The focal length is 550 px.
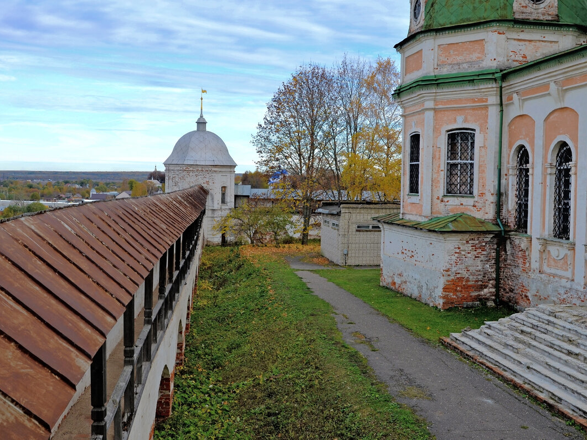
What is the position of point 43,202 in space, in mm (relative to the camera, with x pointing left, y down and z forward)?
(3051, -209, 6721)

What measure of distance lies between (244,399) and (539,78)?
9.31m

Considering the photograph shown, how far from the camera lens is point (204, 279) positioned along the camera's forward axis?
77.6 feet

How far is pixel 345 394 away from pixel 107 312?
5850 millimetres

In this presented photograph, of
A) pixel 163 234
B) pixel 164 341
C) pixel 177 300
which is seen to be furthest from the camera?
pixel 177 300

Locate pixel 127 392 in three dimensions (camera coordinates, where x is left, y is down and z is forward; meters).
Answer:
(1.39, 1.44, 4.61)

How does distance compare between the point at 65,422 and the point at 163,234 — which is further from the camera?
the point at 163,234

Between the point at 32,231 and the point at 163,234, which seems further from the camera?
the point at 163,234

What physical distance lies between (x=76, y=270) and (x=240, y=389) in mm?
7198

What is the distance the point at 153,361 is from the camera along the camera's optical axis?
6323 mm

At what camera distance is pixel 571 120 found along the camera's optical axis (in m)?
11.4

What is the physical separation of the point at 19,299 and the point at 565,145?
11901mm

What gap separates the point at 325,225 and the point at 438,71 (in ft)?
42.8

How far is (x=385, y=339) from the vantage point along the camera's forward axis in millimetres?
11045

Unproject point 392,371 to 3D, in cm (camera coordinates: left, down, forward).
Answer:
(-164, 250, 911)

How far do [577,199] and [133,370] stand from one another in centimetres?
972

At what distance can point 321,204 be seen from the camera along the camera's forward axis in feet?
93.0

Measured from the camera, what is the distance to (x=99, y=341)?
262cm

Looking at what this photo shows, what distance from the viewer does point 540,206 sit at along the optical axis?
40.5 feet

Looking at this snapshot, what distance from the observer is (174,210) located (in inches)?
384

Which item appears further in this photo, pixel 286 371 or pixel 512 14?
pixel 512 14

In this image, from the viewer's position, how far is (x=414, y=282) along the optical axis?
15.0 m

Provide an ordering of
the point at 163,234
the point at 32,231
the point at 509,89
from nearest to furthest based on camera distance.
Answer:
the point at 32,231 < the point at 163,234 < the point at 509,89
